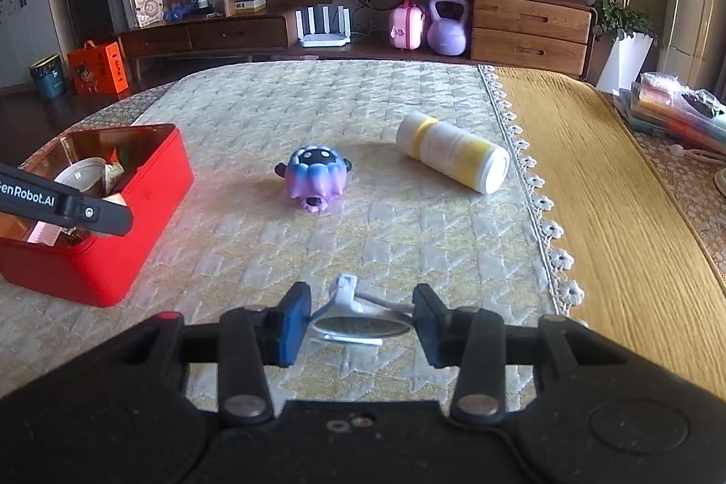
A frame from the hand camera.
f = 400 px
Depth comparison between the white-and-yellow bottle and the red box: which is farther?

The white-and-yellow bottle.

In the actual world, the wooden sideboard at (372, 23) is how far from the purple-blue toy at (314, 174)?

Approx. 178.3 centimetres.

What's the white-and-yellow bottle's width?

Approx. 4.5 centimetres.

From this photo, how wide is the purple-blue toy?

Approx. 5.4 centimetres.

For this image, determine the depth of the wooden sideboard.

Approx. 186.8 centimetres.

